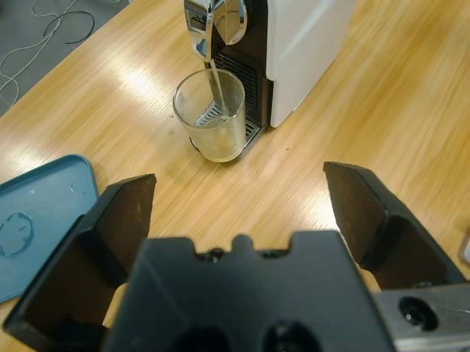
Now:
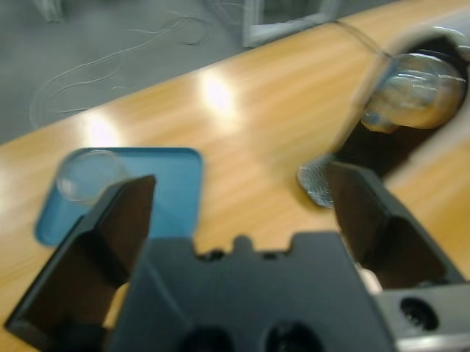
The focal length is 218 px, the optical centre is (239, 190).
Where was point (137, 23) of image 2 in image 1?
[18, 42]
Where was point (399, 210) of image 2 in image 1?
on the gripper
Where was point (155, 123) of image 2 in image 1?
[28, 144]
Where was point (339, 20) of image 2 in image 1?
out of view
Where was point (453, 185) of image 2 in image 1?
[343, 88]
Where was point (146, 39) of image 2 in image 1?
[32, 54]
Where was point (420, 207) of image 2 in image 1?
[316, 124]
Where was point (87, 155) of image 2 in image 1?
out of view
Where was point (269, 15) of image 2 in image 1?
out of view
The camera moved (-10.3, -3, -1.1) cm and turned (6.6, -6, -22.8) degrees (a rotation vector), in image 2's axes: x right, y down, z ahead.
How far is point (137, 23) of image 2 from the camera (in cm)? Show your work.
Match in image 1: (18, 42)
Lens distortion: too large to triangulate
Depth by eye ~ 194.4 cm
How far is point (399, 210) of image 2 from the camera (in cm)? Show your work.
Match in image 1: it moves with the camera, so can't triangulate
Depth by eye ~ 7.3 cm
